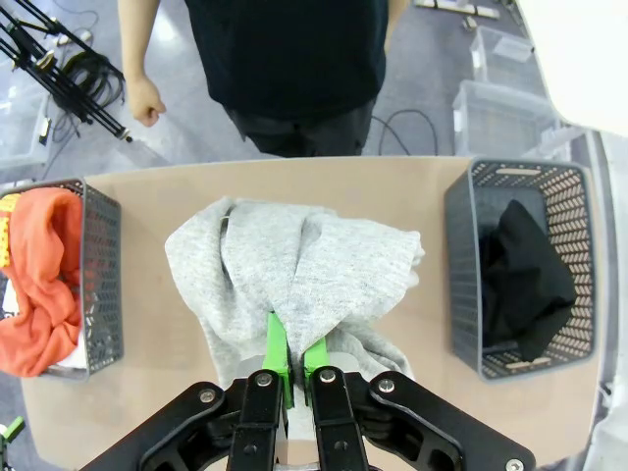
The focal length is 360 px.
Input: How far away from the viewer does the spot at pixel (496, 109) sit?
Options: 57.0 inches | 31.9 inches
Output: 57.0 inches
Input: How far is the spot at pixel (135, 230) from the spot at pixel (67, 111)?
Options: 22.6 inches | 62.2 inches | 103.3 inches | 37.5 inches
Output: 62.2 inches
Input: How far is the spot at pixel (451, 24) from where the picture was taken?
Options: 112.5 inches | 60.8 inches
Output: 60.8 inches
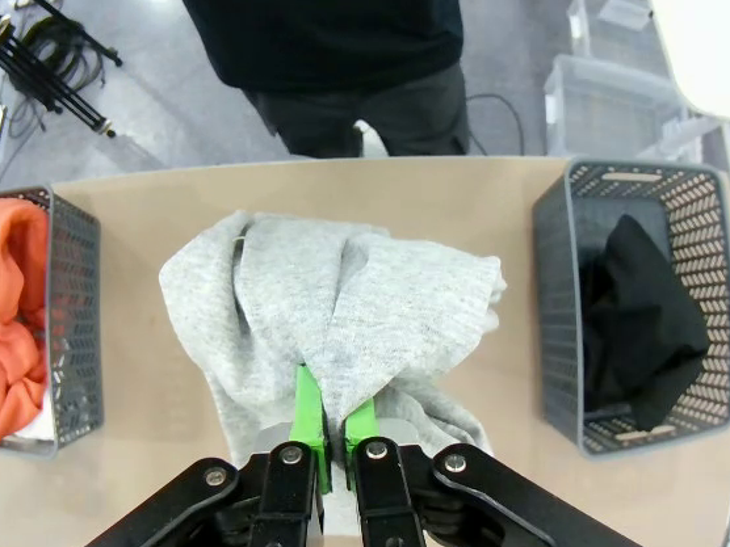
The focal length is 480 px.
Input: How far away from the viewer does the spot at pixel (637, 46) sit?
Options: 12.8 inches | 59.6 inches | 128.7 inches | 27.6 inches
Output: 59.6 inches
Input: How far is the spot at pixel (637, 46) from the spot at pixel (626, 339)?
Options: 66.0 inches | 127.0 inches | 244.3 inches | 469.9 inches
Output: 66.0 inches
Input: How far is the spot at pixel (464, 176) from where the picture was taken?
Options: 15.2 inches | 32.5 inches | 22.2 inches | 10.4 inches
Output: 22.2 inches
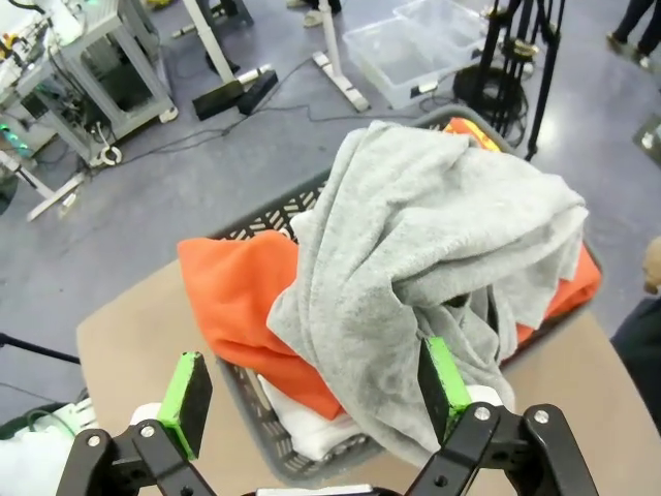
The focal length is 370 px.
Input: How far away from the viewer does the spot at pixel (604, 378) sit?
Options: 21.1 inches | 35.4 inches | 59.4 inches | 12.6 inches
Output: 12.6 inches
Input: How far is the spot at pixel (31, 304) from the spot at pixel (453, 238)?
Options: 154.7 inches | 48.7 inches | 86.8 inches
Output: 86.8 inches
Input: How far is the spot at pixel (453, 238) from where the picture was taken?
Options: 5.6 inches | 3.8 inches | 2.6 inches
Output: 5.6 inches
